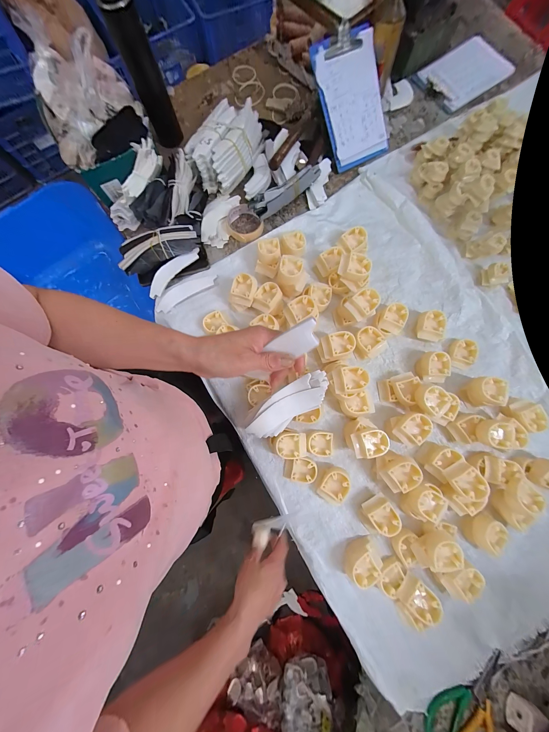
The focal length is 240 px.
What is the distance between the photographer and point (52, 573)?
0.443 feet

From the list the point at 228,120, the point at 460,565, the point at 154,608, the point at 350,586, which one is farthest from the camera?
the point at 154,608

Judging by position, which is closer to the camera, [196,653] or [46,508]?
[46,508]

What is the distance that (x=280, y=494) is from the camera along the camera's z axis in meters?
0.460

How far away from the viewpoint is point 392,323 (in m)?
0.497

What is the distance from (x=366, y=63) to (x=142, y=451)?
2.924ft

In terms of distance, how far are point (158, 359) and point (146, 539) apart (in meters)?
0.161

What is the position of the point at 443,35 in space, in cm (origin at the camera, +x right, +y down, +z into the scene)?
(44.4, -86.5, 62.5)

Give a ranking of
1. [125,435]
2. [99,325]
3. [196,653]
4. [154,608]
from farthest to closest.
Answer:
[154,608] > [196,653] > [99,325] > [125,435]

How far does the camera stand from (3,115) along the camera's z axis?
1135 mm

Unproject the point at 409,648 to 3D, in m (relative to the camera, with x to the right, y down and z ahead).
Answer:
(0.236, 0.494, 0.418)

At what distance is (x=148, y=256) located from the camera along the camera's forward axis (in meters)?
0.512

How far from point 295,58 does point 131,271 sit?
2.319 feet

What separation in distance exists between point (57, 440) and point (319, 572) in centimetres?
49.2

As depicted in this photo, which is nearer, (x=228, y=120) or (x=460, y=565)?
(x=460, y=565)

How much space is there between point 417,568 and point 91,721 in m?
0.490

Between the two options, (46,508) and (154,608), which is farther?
(154,608)

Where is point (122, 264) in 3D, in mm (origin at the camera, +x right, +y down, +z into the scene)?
(-330, -219, 518)

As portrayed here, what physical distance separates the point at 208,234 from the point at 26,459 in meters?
0.559

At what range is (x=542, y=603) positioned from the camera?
415 millimetres

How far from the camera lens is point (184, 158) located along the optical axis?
527 mm

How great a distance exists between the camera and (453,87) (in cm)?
64.2

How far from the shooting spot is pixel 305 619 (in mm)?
1010
